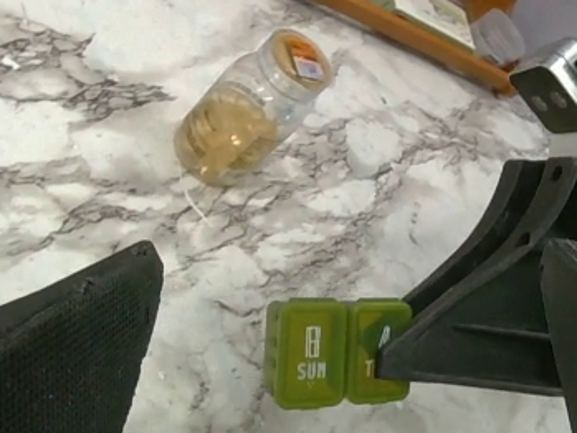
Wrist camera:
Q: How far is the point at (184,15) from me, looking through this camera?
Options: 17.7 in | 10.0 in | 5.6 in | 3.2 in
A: 17.7 in
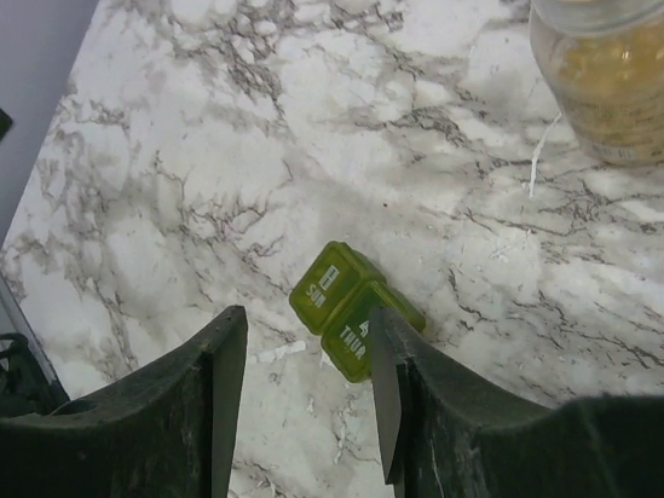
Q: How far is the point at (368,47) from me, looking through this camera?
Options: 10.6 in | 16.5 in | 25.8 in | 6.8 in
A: 10.6 in
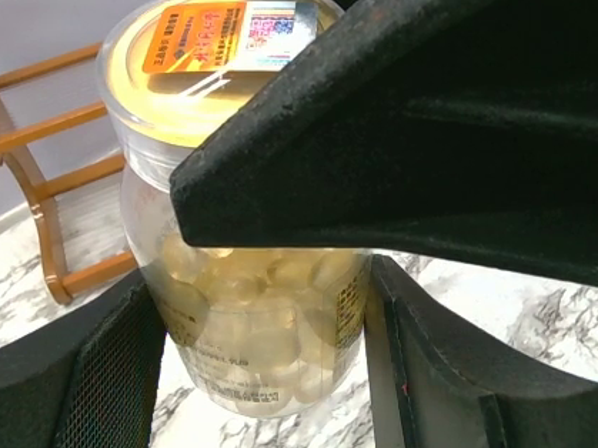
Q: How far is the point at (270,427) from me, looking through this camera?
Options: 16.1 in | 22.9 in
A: 16.1 in
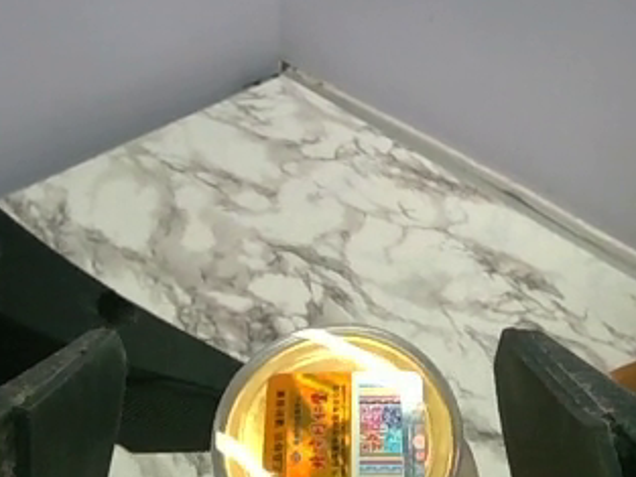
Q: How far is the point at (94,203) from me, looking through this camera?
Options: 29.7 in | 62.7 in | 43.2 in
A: 29.7 in
